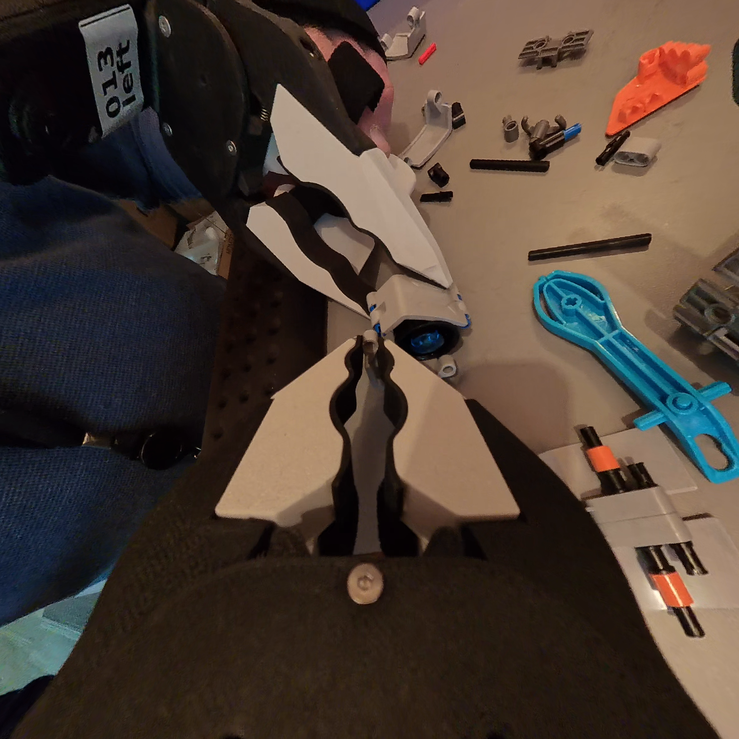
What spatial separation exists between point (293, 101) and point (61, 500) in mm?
257

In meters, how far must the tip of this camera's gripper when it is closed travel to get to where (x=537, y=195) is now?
0.122

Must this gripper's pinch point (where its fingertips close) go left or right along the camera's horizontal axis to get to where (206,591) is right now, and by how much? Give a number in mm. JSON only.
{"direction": "left", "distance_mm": 26}

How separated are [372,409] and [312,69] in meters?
0.147

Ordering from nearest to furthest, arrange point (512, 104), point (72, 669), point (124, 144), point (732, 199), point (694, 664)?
point (72, 669), point (694, 664), point (732, 199), point (512, 104), point (124, 144)

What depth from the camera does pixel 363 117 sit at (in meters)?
0.136

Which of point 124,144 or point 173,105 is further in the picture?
point 124,144

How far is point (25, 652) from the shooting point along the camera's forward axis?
221.2cm

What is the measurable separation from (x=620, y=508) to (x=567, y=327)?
0.230ft

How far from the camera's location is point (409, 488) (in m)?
0.069

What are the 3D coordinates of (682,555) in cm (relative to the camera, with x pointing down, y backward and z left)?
(5.6, -9.4, -9.4)

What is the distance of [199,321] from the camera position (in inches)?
10.08

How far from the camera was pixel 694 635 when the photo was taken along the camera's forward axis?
0.089m

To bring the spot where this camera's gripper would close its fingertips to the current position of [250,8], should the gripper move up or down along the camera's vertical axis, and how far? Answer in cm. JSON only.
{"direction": "up", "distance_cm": 10.9}

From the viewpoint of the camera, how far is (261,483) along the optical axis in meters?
0.069

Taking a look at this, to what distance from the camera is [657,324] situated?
0.126m

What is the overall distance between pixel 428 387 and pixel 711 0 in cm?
24.8

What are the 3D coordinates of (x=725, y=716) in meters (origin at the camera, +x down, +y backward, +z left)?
(0.100, -0.090, -0.103)

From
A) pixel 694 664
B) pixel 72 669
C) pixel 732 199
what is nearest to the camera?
pixel 72 669

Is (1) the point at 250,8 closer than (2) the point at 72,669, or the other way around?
(2) the point at 72,669

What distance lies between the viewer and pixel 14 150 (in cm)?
9.9

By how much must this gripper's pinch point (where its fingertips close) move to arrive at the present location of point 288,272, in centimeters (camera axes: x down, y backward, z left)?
(-4.0, -2.4, 4.6)

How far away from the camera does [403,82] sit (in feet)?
0.850

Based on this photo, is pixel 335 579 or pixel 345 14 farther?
pixel 345 14

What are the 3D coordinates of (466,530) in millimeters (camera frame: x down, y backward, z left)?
(32, -62, -19)

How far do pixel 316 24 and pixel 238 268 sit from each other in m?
0.161

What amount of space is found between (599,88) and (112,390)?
34.3cm
